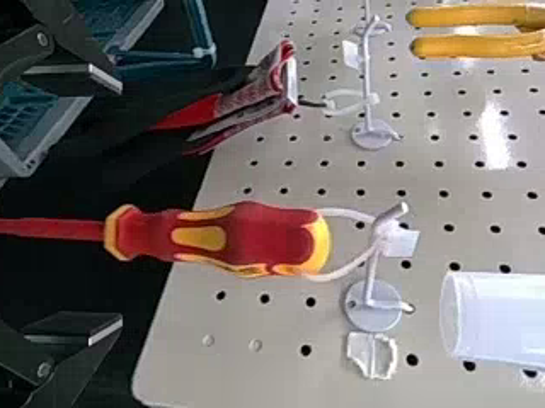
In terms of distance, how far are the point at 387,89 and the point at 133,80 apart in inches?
9.38

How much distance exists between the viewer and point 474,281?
120 mm

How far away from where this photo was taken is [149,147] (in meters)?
0.282

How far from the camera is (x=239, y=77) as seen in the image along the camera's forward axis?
0.266m

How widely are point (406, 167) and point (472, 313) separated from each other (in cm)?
18.2

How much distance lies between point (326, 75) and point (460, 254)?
0.223 meters

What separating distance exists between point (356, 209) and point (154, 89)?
18.2 cm

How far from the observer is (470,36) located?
0.693 feet

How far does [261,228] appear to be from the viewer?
14.9 cm

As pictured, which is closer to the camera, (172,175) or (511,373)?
(511,373)

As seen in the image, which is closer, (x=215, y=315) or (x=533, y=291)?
(x=533, y=291)

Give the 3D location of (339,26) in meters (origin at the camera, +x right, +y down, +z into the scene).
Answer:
(0.079, -0.208, 0.426)

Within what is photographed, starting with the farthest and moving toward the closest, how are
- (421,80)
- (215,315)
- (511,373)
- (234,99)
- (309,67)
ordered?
(309,67) > (421,80) > (234,99) > (215,315) > (511,373)

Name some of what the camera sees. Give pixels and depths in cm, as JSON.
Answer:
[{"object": "long red-and-yellow plastic-handled screwdriver", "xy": [251, 238], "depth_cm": 14.8}]

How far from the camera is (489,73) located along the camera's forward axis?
0.333 m

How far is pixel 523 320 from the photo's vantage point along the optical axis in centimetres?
11.0

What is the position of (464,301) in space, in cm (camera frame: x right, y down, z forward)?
(6.1, 3.1, 11.5)

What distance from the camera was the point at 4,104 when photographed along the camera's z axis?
1.124 feet
